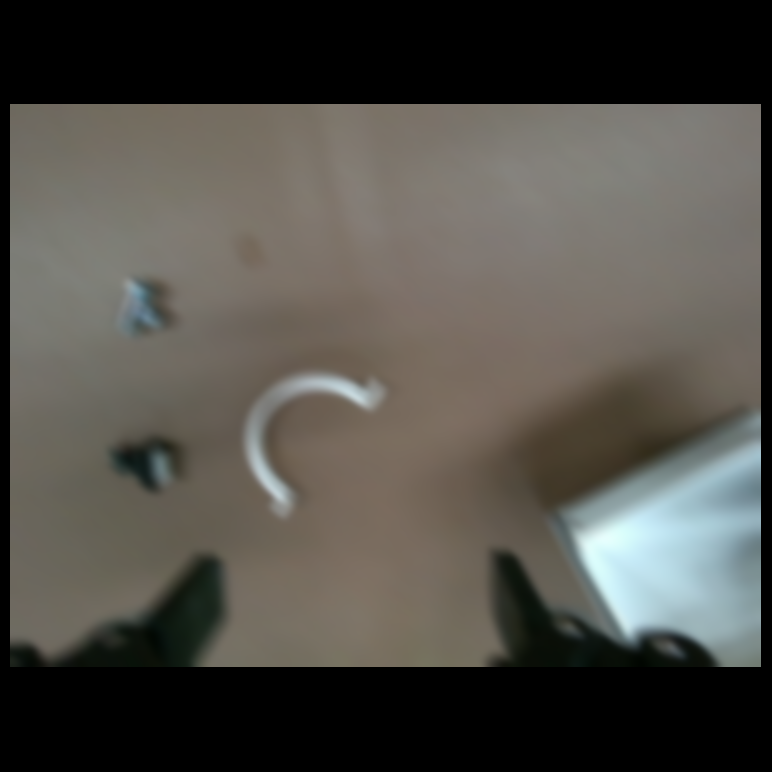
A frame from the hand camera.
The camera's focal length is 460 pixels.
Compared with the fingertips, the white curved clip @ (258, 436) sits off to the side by 0.139 m left.
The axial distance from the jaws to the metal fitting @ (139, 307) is 0.314 m.
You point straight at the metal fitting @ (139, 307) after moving 0.248 m left and 0.121 m up.
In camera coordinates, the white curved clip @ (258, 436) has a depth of 0.515 m.
